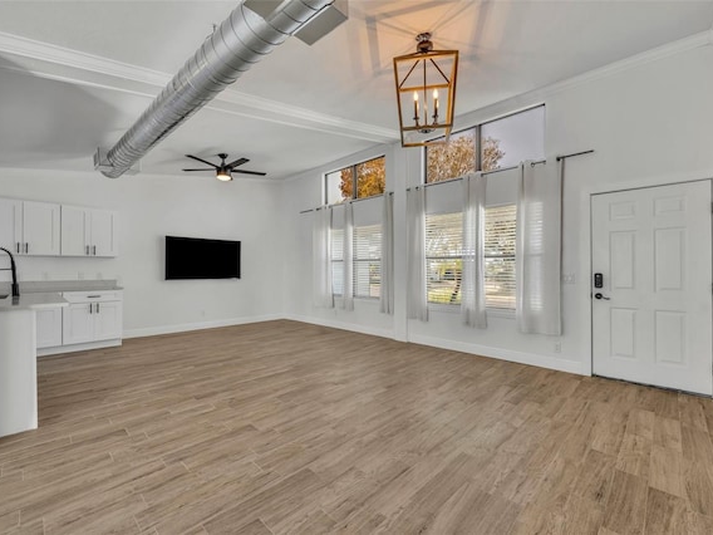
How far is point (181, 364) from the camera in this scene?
15.6 ft

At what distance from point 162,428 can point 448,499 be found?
2.23 metres

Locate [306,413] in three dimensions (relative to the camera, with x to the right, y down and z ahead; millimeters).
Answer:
(-423, 1261, 3110)

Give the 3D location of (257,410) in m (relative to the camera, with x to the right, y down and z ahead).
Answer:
(-0.87, 1.26, 3.21)

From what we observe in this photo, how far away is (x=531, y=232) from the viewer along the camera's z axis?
4.34 metres

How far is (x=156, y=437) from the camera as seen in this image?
2723mm

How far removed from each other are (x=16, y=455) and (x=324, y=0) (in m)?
3.54

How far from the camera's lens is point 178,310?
24.0 ft

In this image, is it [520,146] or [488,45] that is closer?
[488,45]

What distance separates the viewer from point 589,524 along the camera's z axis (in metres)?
1.73

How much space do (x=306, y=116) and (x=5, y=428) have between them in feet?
14.0

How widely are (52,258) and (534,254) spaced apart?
23.9ft

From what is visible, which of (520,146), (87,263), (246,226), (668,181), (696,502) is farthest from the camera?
(246,226)

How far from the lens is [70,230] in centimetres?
592

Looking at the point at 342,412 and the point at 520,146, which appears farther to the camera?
the point at 520,146

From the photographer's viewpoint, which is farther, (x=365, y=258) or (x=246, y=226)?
(x=246, y=226)

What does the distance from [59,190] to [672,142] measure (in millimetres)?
8391

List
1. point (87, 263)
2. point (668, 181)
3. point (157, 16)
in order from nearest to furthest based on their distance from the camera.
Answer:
point (157, 16), point (668, 181), point (87, 263)

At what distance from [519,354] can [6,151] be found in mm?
7506

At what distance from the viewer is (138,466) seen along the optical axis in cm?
233

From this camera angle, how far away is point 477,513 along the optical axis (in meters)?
1.83

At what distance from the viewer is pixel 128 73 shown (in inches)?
140

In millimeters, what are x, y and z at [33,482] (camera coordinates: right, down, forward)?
(-1921, 1282, 2189)
